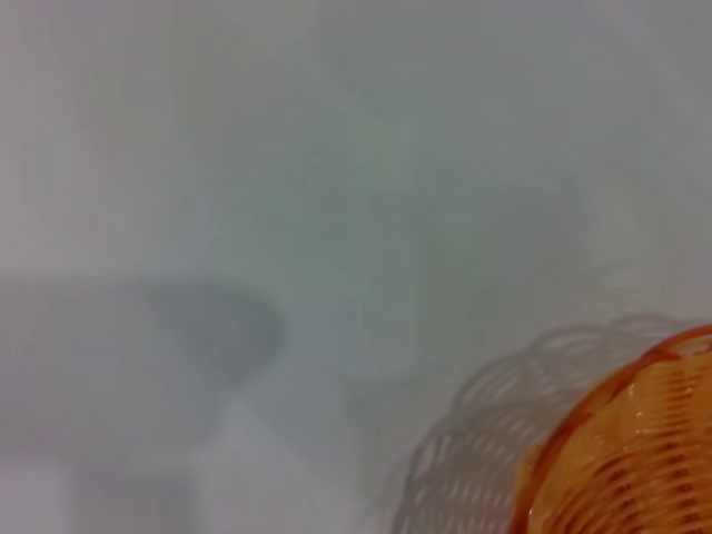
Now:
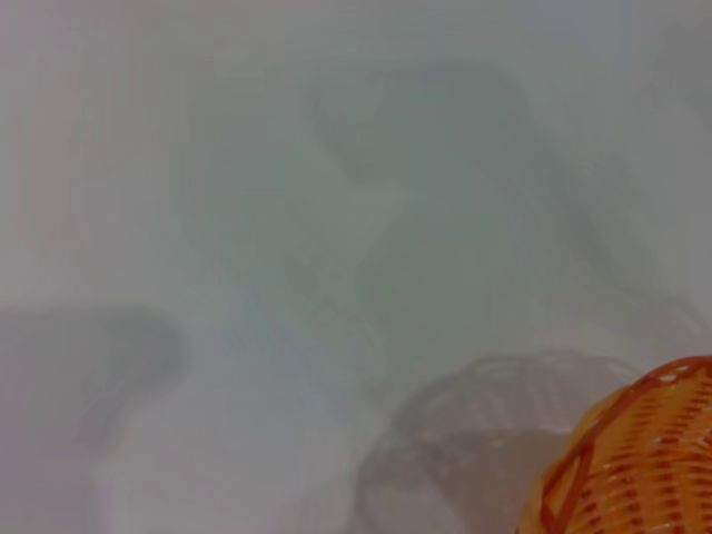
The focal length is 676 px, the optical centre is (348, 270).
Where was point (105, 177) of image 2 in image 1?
[139, 52]
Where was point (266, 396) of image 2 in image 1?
[347, 267]
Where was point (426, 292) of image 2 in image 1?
[506, 140]
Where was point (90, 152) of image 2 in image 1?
[120, 27]
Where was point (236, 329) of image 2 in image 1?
[305, 201]
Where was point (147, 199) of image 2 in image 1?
[188, 71]
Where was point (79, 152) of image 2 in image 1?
[108, 28]
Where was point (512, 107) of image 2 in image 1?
out of view
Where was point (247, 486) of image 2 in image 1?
[341, 361]
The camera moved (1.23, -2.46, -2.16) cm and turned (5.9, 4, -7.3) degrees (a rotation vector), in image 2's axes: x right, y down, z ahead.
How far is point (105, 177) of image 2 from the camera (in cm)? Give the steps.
Same point in image 1: (139, 52)
Lens distortion: small
With the camera's turn undone = (139, 52) rotated by (-5.9, -4, 7.3) degrees = (118, 95)
Parallax in y = 95 - 177 = -82 px
Pixels from centre = 95 - 270 = -175 px
Depth = (focal length × move down - pixels from centre × move ahead) / parallax = (676 × (-2.46) - (-175) × (-2.16)) / (-82) = (-1662.96 - 378) / (-82) = -2040.96 / (-82) = 24.9 cm
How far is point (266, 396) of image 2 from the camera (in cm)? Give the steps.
Same point in image 1: (347, 267)
Lens distortion: small
With the camera's turn undone = (347, 267) rotated by (-5.9, -4, 7.3) degrees = (296, 334)
Parallax in y = 334 - 396 = -62 px
Pixels from centre = 334 - 270 = 64 px
Depth = (focal length × move down - pixels from centre × move ahead) / parallax = (676 × (-2.46) - 64 × (-2.16)) / (-62) = (-1662.96 - (-138.24)) / (-62) = -1524.72 / (-62) = 24.6 cm
